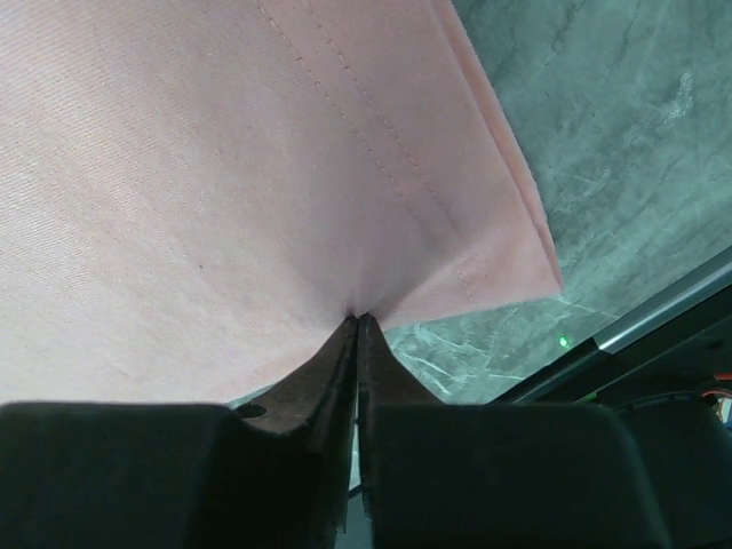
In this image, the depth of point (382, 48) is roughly 9 centimeters.
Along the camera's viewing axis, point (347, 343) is 12 centimeters out.
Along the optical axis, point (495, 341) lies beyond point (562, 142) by 6 centimeters.
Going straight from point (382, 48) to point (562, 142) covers 5 centimeters.
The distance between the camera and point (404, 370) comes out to 10 centimeters.
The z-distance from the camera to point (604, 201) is 13 centimeters.
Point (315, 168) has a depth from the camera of 11 centimeters.
